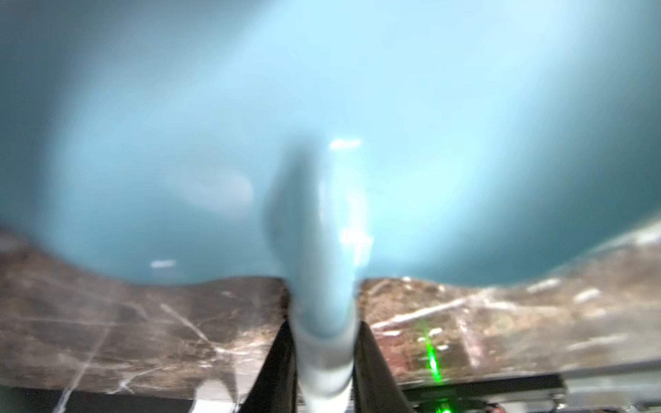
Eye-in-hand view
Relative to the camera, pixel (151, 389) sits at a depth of 221 millimetres.
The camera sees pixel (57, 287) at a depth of 71 millimetres.
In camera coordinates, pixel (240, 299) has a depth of 79 millimetres.
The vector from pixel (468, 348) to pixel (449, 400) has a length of 160 millimetres.
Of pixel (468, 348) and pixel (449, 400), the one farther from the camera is pixel (449, 400).
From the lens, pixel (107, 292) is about 73 millimetres away.
